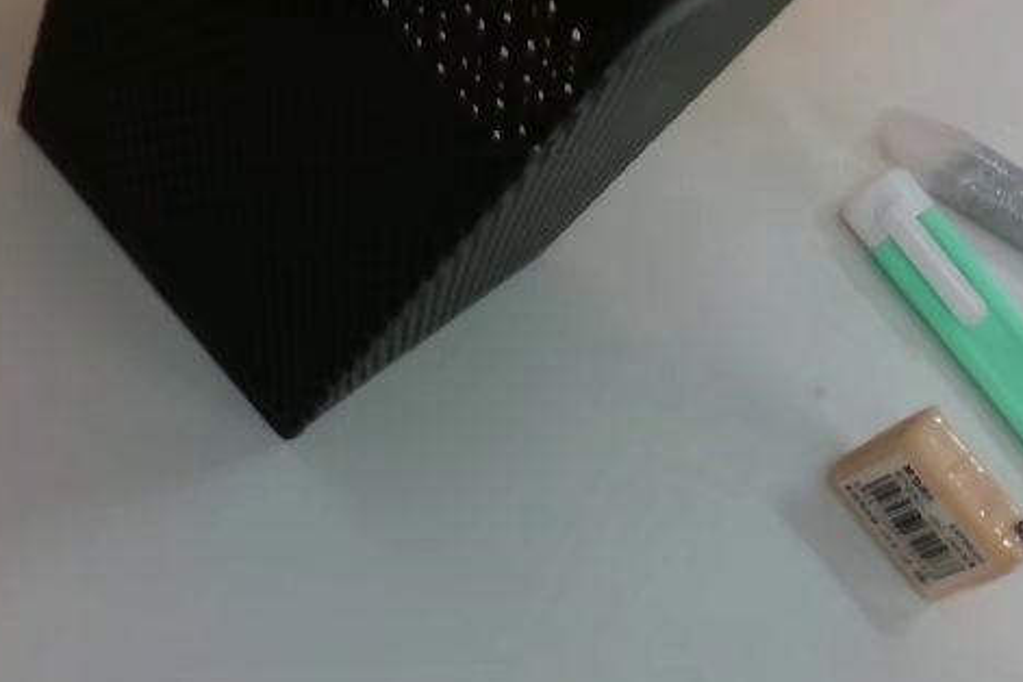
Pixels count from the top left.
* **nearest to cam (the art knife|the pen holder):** pen holder
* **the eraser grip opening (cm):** 3.3
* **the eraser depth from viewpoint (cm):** 24.4
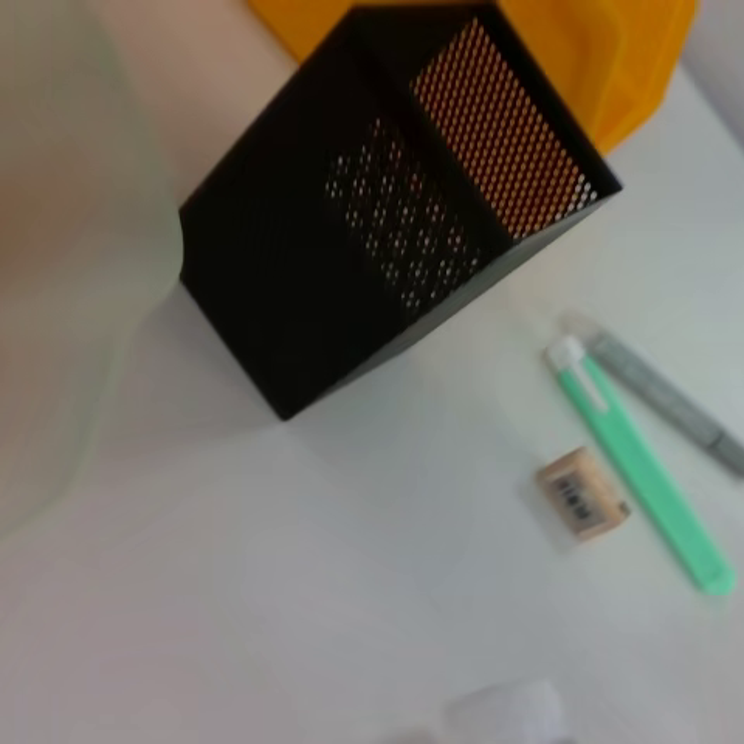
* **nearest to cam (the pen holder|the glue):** pen holder
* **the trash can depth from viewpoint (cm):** 32.3
